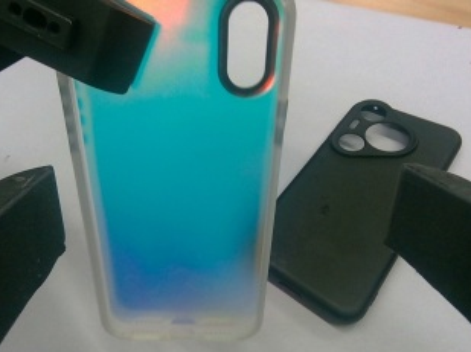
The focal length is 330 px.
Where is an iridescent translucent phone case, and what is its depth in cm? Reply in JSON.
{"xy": [177, 140], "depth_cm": 11.4}
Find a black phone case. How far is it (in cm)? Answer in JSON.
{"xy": [333, 259], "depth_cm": 18.9}
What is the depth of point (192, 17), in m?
0.10
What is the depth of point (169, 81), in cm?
10.5
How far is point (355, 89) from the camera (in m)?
0.28
